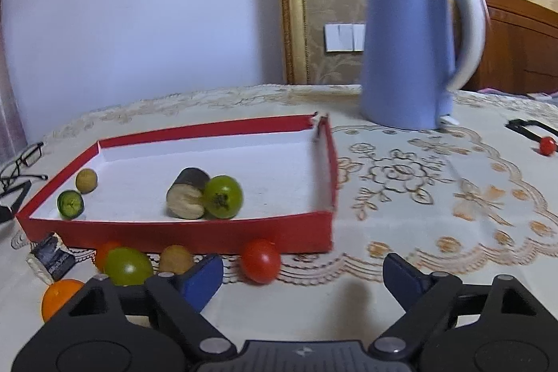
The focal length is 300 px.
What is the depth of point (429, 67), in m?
0.34
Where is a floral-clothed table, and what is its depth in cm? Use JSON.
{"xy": [446, 232], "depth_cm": 20.4}
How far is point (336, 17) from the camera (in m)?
0.79
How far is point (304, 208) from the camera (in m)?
0.24
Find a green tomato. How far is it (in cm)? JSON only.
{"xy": [224, 197], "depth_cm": 21.7}
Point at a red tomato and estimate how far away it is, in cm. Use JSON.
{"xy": [261, 260], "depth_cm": 16.9}
